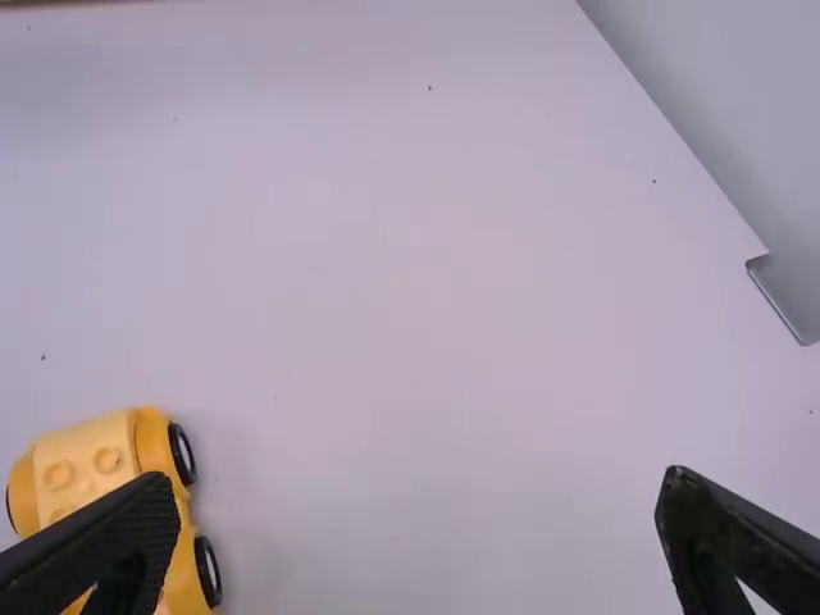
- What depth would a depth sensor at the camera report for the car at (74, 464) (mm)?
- About 179 millimetres
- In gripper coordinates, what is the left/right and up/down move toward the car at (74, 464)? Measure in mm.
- Left by 122 millimetres, then down by 54 millimetres
